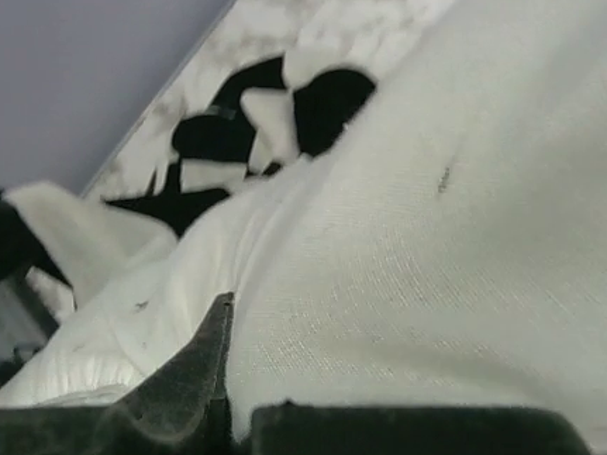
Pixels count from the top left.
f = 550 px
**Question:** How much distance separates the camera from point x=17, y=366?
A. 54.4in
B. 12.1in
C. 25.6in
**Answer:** C.

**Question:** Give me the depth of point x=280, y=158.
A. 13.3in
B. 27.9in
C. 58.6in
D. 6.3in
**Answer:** B.

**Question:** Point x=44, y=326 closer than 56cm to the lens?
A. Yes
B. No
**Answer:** B.

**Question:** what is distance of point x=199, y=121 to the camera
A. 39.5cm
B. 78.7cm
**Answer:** B.

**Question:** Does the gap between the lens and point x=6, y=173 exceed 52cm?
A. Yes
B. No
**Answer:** A.

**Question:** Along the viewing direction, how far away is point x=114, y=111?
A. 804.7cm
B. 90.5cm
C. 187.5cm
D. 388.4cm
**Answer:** B.

